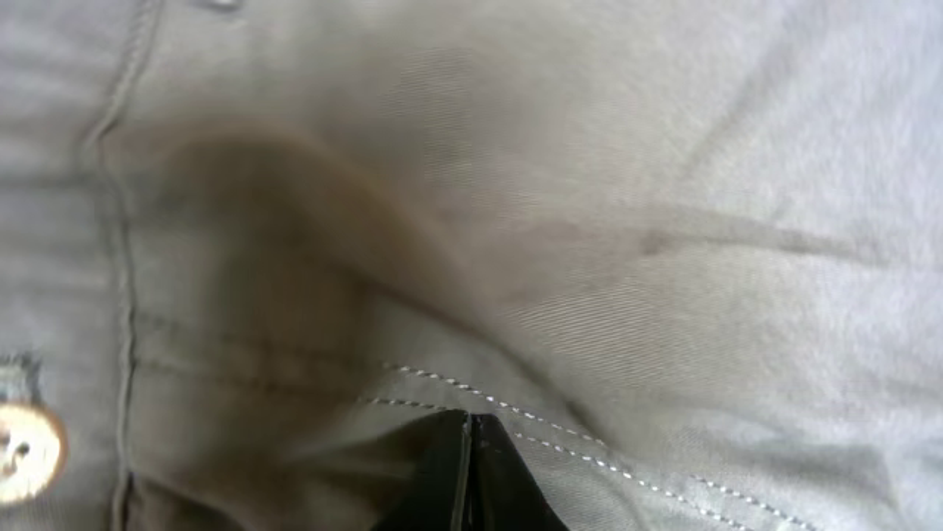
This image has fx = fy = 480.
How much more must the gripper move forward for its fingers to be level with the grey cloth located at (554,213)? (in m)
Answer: About 0.034 meters along the axis.
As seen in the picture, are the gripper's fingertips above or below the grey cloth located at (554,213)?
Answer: The gripper's fingertips appear below the grey cloth located at (554,213) in the picture.
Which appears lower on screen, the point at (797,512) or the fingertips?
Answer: In the photo, the point at (797,512) appears lower than the fingertips.
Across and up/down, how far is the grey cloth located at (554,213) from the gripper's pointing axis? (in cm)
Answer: The gripper should go 2.0 centimeters to the right and 3.5 centimeters up.
